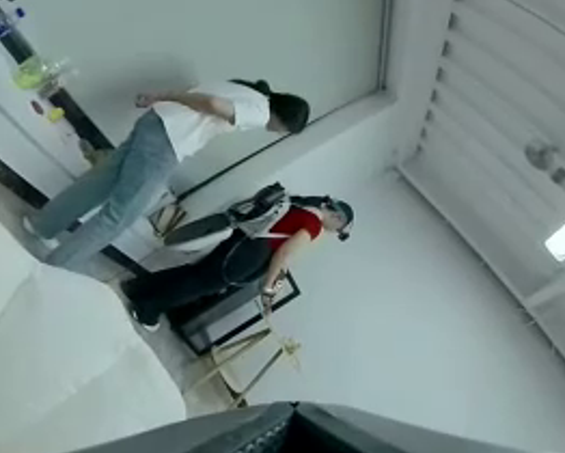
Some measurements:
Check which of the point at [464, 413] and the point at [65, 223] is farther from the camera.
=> the point at [464, 413]
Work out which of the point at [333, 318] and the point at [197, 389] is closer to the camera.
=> the point at [197, 389]
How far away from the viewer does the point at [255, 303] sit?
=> 255 cm
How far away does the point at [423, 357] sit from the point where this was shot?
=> 228 cm
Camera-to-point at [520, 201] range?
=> 213 cm
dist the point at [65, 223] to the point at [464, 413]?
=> 285 cm
